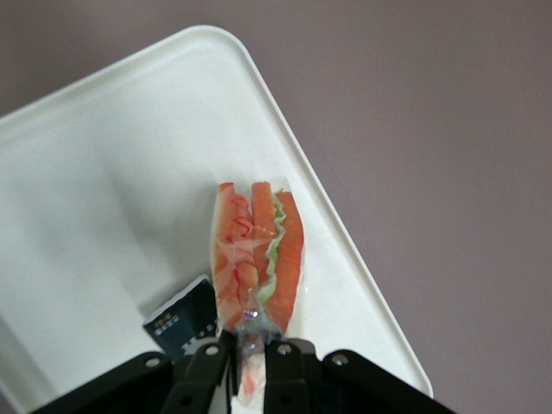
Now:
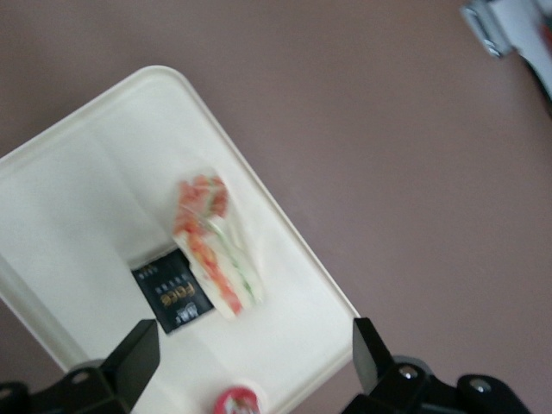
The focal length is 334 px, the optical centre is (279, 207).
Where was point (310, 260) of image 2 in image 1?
[376, 309]
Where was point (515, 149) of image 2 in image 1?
out of view
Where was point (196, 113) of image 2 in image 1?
[254, 99]
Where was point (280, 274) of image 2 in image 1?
[338, 324]
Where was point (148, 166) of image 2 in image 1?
[183, 164]
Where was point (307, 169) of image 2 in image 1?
[387, 190]
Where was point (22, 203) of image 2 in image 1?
[1, 198]
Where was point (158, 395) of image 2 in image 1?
out of view
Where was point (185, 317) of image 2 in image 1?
hidden
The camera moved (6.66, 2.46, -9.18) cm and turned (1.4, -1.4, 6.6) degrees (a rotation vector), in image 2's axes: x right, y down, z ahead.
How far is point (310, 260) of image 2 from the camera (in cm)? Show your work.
In image 1: (376, 309)
Lens distortion: small
Corrected for the turn = (376, 309) rotated by (-1.4, 1.4, -6.6) degrees = (397, 306)
Parallax in x = 397 - 310 = 87 px
Pixels from centre = 397 - 279 = 118 px
Depth = (focal length · move right - pixels from centre · move ahead) / parallax = (334 · 6.66 - 118 · (-9.18)) / 87 = (2224.44 - (-1083.24)) / 87 = 3307.68 / 87 = 38.0 cm
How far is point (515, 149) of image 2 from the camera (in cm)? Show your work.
In image 1: out of view, so can't triangulate
Estimated depth ≈ 42.3 cm
